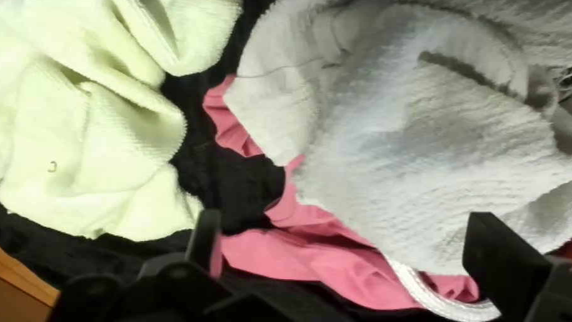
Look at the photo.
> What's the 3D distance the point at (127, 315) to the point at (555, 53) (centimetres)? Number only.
19.7
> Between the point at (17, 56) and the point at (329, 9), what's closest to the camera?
point at (329, 9)
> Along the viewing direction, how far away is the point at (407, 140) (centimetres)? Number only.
19.4
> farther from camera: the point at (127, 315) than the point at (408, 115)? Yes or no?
No.
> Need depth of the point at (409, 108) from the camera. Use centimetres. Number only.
19.1
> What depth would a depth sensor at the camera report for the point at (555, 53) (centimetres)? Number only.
20.2
